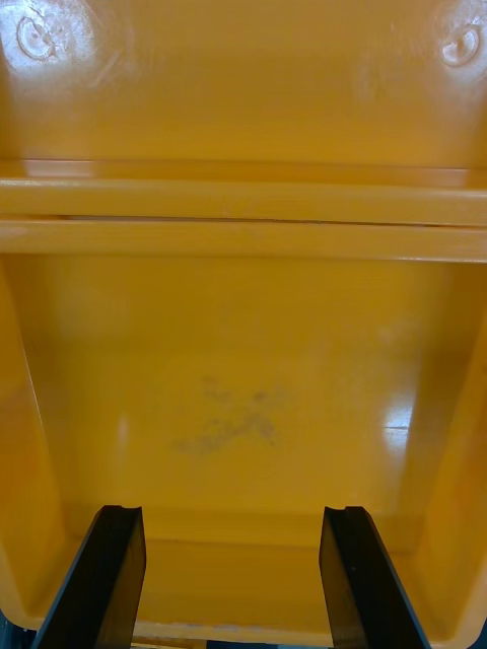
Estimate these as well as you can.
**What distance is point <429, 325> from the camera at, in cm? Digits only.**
25.3

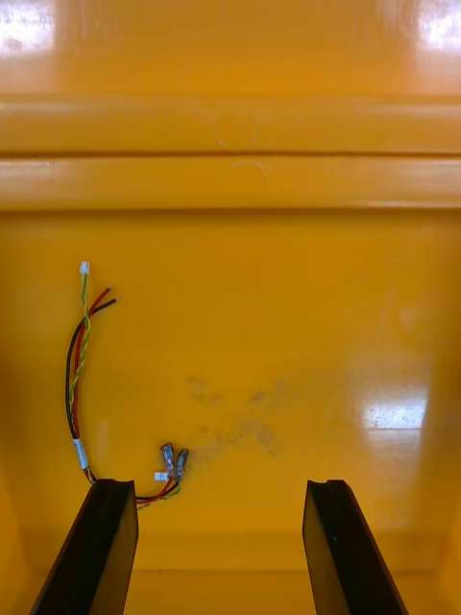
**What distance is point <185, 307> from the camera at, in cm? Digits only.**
19.6

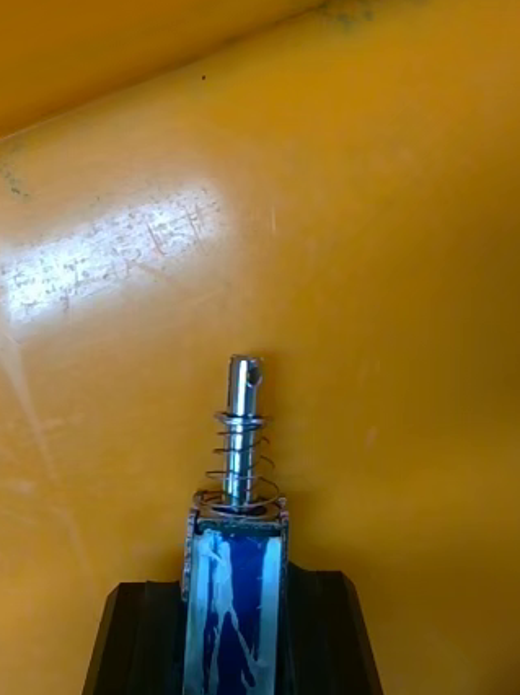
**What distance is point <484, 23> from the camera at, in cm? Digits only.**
10.0

